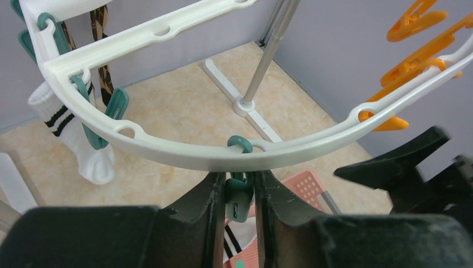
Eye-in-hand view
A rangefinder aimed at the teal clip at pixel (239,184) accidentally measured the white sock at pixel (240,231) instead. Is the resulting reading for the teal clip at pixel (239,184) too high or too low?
Too high
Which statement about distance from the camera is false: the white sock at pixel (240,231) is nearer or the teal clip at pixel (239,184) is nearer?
The white sock is nearer
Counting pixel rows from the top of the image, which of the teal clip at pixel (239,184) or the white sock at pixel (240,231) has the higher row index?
The white sock
